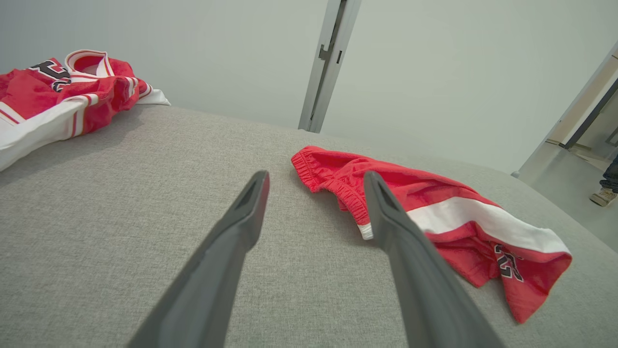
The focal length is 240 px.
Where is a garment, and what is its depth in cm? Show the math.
Location: (492, 247)
Endpoints: (301, 149), (552, 285)
Apparent size = √((552 − 301)² + (285 − 149)²) = 285 px
Real size ≈ 29.6 cm
Distance = focal length × real size ÷ apparent size = 240 × 29.6 ÷ 285 = 24.9 cm
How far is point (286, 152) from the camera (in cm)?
35.8
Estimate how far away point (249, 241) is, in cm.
8.2
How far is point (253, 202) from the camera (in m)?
0.084
